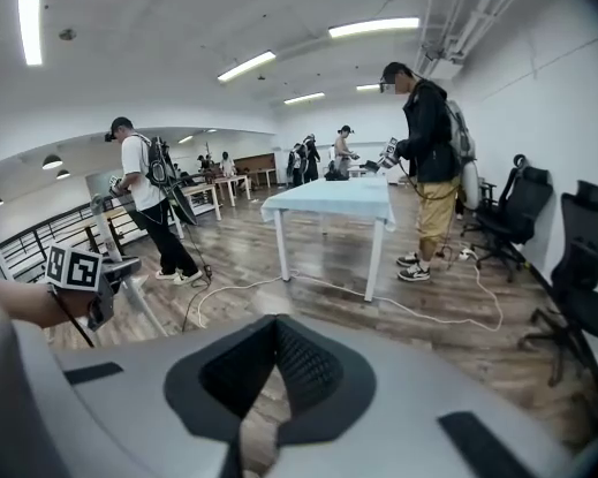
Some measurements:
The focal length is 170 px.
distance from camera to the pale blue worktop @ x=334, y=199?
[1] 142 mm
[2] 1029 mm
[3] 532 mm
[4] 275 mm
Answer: [2]
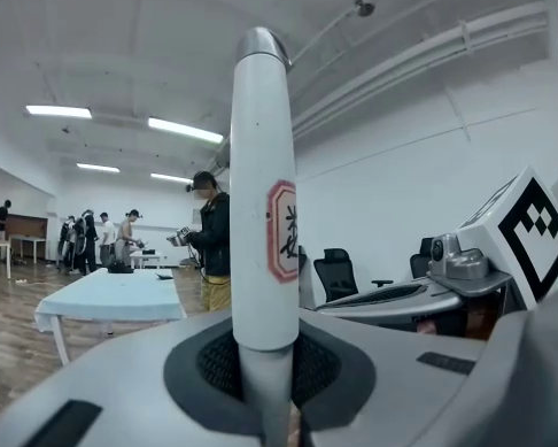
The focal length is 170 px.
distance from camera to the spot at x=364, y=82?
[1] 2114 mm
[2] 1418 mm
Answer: [2]
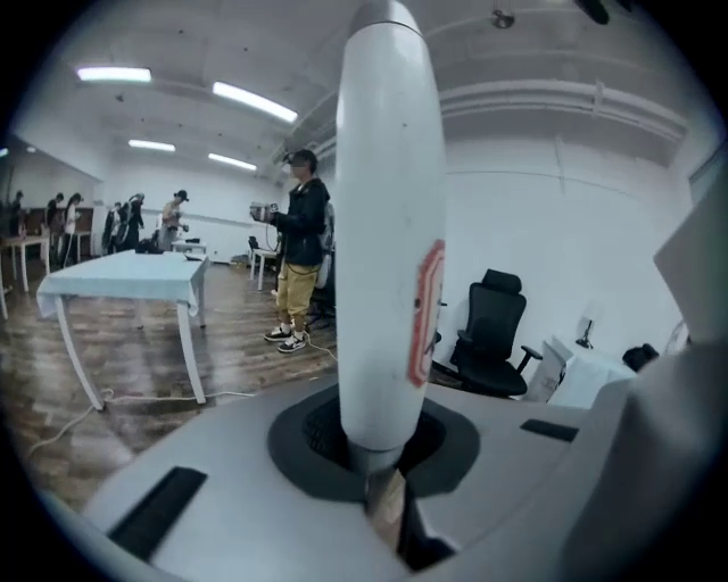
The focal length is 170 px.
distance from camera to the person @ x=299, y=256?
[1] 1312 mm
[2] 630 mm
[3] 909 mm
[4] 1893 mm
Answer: [1]
